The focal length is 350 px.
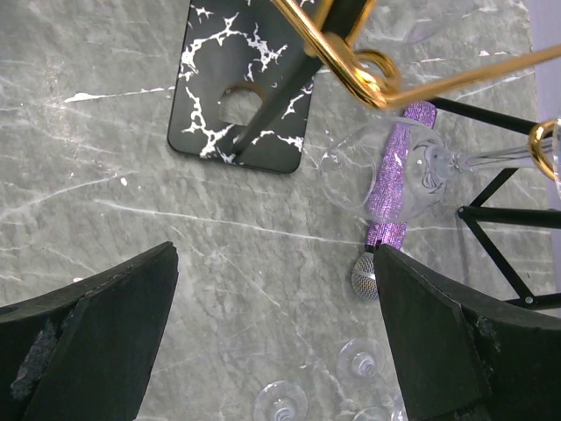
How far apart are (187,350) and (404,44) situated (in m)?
0.45

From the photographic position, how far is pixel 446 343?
3.16 inches

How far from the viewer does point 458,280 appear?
18.77 inches

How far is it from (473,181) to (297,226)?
26.4cm

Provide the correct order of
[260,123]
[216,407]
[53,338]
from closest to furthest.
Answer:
1. [53,338]
2. [260,123]
3. [216,407]

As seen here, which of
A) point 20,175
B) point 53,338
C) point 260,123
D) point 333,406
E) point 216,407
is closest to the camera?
point 53,338

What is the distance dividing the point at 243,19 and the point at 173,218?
217 mm

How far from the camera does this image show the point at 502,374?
2.34 inches

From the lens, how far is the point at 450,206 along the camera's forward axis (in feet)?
1.53

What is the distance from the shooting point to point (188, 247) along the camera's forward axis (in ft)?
1.20

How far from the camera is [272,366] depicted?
40.1cm

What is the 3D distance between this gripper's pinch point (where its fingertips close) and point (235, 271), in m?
0.24

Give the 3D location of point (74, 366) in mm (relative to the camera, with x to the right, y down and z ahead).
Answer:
(-49, 36, 79)

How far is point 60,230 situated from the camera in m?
0.33

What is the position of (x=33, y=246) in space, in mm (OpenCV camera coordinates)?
(-239, 35, 322)

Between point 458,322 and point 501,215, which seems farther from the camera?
point 501,215

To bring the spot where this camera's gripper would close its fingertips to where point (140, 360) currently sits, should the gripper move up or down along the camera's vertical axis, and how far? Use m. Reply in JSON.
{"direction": "down", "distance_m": 0.032}

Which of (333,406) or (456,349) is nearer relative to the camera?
(456,349)

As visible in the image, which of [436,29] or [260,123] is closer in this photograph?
[260,123]

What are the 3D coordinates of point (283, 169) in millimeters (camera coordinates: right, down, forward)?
(-4, -42, 372)

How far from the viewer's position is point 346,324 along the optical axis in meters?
0.43

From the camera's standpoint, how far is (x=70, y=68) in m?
0.32

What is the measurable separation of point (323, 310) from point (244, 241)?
5.10 inches

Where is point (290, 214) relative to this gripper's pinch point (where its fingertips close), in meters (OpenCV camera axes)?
(0.009, -0.012, 0.248)

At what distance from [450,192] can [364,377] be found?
26.9 cm

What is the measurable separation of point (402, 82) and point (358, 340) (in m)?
0.33

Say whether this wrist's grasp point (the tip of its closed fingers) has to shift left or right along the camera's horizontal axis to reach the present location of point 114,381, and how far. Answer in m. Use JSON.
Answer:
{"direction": "left", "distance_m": 0.044}
